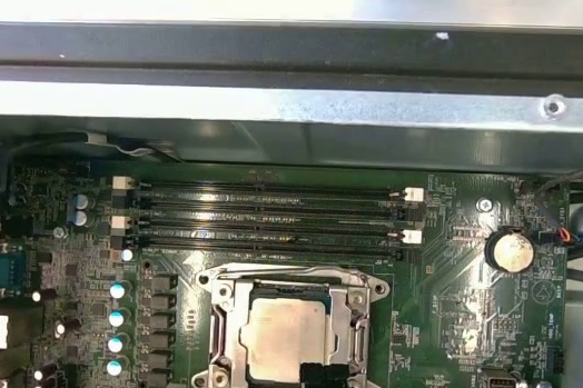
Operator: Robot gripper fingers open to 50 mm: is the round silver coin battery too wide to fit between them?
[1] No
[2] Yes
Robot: 1
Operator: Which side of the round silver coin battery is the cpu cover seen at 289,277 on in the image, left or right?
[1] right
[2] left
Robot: 2
